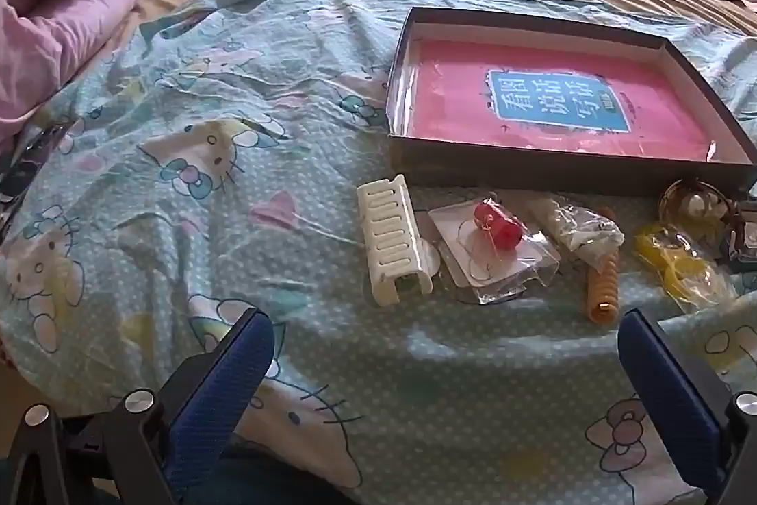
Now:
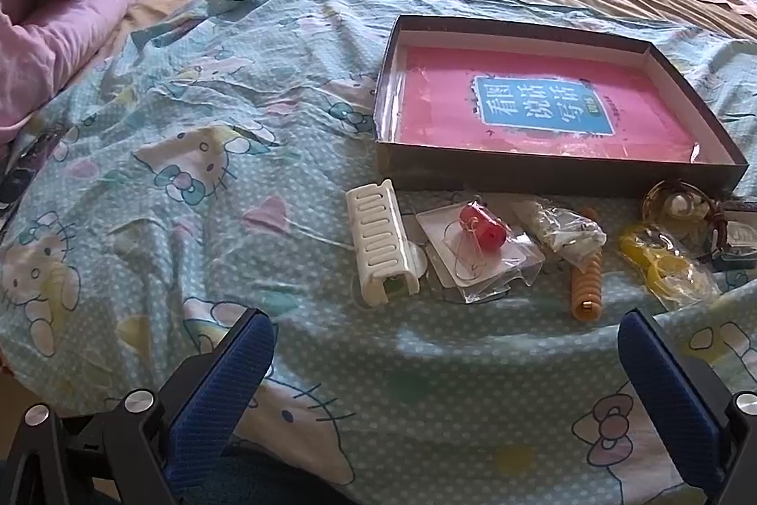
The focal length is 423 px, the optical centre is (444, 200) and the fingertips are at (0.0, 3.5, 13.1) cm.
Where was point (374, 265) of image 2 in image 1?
[386, 264]
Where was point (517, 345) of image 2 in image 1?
[532, 347]
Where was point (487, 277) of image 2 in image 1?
[502, 277]
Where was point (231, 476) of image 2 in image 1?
[233, 480]
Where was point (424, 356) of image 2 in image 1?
[435, 358]
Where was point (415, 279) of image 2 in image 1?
[427, 279]
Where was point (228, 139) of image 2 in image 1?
[236, 132]
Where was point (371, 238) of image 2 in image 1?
[383, 235]
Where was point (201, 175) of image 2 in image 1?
[208, 169]
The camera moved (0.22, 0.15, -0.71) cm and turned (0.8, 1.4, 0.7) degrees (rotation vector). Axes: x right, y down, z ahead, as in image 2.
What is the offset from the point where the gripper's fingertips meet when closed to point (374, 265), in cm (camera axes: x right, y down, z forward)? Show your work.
Same point in image 1: (386, 264)
Lens distortion: small
Corrected for the turn = (386, 264) rotated by (-0.8, -1.4, -0.7) degrees = (376, 271)
Parallax in y = 271 - 265 = 6 px, too small to triangulate
Depth by eye ≈ 19.7 cm
Right of the camera = (x - centre x) × depth / focal length = (374 - 444) × 19.7 / 423 = -3.3 cm
Down from the camera = (y - centre y) × depth / focal length = (265 - 200) × 19.7 / 423 = 3.0 cm
Offset = (right, down, depth) - fingertips = (-3.3, 3.0, 19.7) - (0.0, 3.5, 13.1) = (-3.3, -0.5, 6.6) cm
Between the fingers? no
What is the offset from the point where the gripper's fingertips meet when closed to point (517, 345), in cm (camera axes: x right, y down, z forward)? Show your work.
Same point in image 1: (532, 347)
Lens distortion: small
Corrected for the turn = (532, 347) rotated by (-0.8, -1.4, -0.7) degrees = (523, 352)
Parallax in y = 352 - 345 = 7 px, too small to triangulate
Depth by eye ≈ 20.6 cm
Right of the camera ≈ 3.8 cm
Down from the camera ≈ 7.4 cm
Offset = (right, down, depth) - fingertips = (3.8, 7.4, 20.6) - (0.0, 3.5, 13.1) = (3.8, 3.9, 7.5) cm
Between the fingers? no
